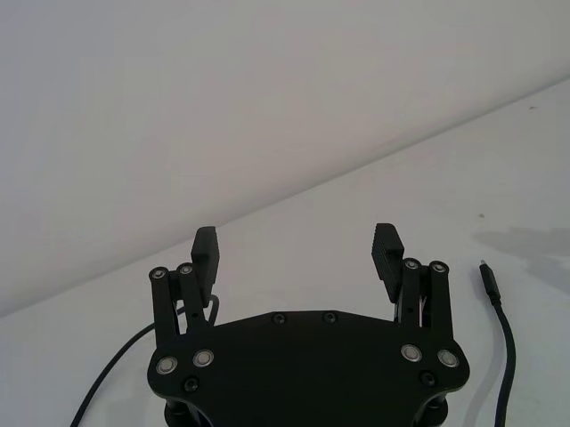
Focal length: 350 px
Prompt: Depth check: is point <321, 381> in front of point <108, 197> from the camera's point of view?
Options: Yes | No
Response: Yes

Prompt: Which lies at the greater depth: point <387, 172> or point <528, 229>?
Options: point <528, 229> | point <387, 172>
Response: point <387, 172>

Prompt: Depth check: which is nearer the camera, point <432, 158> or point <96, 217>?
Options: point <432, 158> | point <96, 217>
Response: point <96, 217>

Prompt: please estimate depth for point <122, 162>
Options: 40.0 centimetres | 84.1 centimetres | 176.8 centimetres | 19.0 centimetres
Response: 40.0 centimetres

